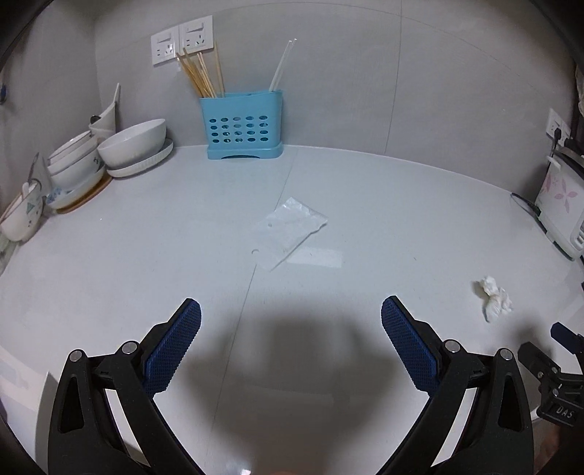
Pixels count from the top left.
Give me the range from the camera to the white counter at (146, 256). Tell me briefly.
The z-distance from the camera to the white counter at (146, 256) is 229 mm.
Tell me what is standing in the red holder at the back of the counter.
The holder is blue; it contains chopsticks.
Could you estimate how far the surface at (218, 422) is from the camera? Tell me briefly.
Along the camera's viewing axis, the surface at (218, 422) is 114 mm out.
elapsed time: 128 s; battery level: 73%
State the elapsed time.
The elapsed time is 128 s.
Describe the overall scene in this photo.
A glossy white counter runs along a grey wall, with white bowls stacked at the left and a blue perforated holder containing chopsticks at the back. A folded white tissue or cloth lies near the middle, and a small crumpled white piece sits at the right. Black and blue gripper fingers reach in from the bottom of the view.
